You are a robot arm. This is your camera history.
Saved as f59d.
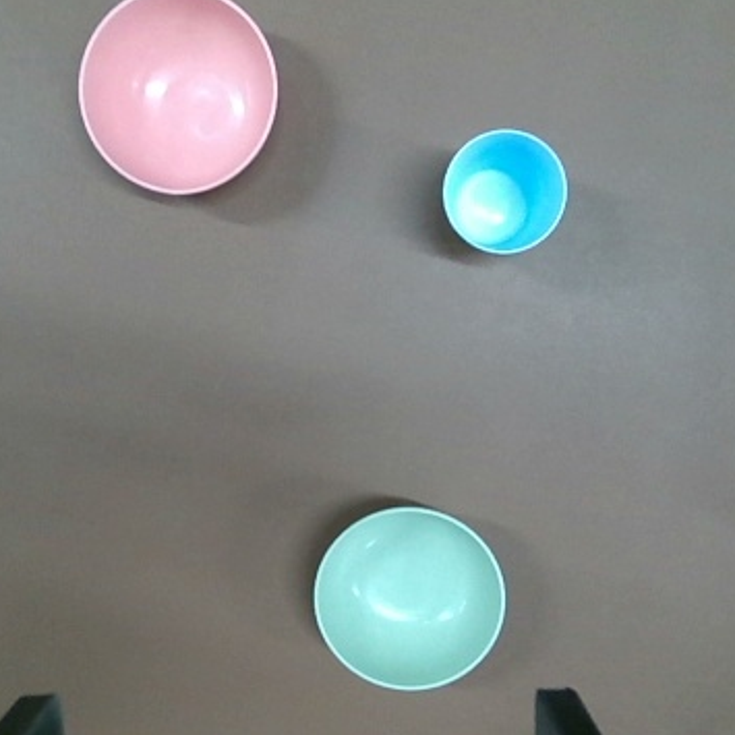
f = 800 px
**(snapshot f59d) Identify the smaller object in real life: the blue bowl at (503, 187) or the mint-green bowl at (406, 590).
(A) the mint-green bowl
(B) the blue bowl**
(B)

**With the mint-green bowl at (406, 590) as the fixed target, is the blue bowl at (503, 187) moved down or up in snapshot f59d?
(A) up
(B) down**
(B)

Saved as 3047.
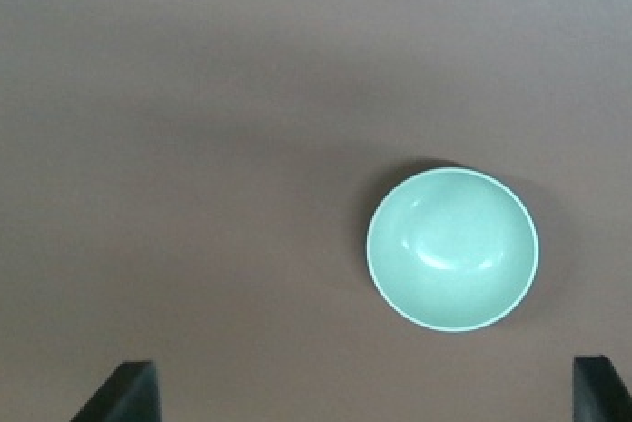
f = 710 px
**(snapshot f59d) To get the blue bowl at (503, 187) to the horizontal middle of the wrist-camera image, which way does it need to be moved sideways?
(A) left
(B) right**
(A)

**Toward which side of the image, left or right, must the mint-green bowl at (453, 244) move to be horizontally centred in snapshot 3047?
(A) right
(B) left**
(B)

